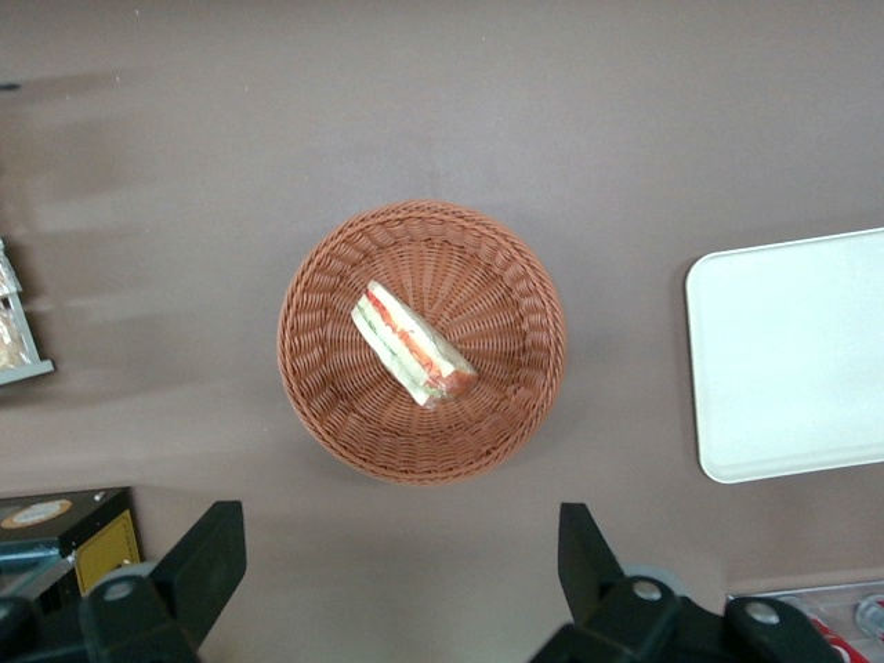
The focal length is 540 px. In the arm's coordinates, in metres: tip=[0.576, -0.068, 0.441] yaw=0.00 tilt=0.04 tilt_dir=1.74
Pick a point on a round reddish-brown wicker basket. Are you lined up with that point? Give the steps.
Round reddish-brown wicker basket: at (452, 263)
Spot straight below the gripper: (432, 352)
Offset right in the picture ≈ 0.020 m
Offset up in the picture ≈ 0.080 m
Picture right, in the arm's axes = (cos(yaw), sin(yaw)) = (cos(0.00), sin(0.00)) = (1.000, 0.000)
Picture up, in the arm's axes = (-sin(yaw), cos(yaw)) = (0.000, 1.000)
Move = offset right × picture right + offset up × picture up = 0.020 × (1.000, 0.000) + 0.080 × (0.000, 1.000) = (0.020, 0.080) m
Target = tip + move = (0.576, -0.068) + (0.020, 0.080) = (0.596, 0.012) m
Length of the move = √(0.020² + 0.080²) = 0.082 m
Lined up (within 0.02 m)? 0.082 ≥ 0.02, so no
